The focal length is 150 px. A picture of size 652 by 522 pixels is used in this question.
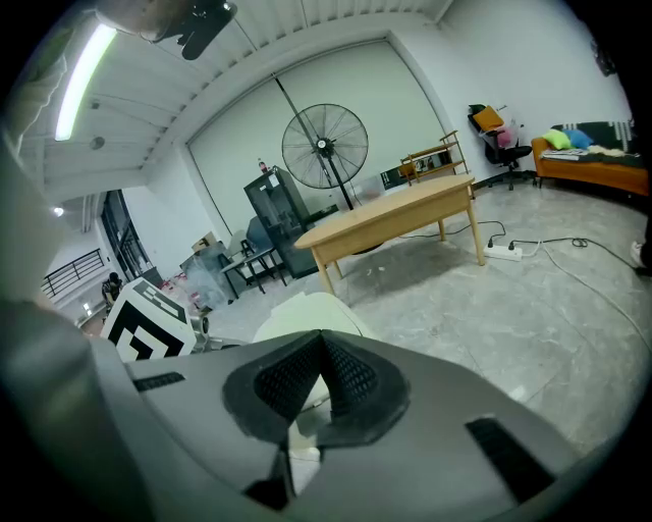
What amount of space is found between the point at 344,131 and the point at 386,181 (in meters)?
0.976

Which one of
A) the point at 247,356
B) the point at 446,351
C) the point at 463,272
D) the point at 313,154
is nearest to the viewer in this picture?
the point at 247,356

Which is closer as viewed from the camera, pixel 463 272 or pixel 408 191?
pixel 463 272

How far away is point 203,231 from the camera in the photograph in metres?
2.050

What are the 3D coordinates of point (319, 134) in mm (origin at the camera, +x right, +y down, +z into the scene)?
(-38, -1111, 1164)

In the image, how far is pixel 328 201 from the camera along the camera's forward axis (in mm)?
1980

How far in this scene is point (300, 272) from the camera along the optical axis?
1.571m

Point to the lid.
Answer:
(307,310)

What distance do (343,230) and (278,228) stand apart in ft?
3.168

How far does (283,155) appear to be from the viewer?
1.244m

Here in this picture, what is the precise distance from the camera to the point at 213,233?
2.046 m

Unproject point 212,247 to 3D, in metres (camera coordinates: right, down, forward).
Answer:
(-1.530, -0.145, 1.849)

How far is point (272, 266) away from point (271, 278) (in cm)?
23.6

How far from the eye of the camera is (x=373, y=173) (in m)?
1.474

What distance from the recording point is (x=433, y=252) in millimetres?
931

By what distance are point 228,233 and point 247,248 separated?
74.0 cm

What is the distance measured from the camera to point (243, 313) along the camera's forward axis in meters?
1.419

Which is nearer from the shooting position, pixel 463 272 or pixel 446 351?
pixel 446 351
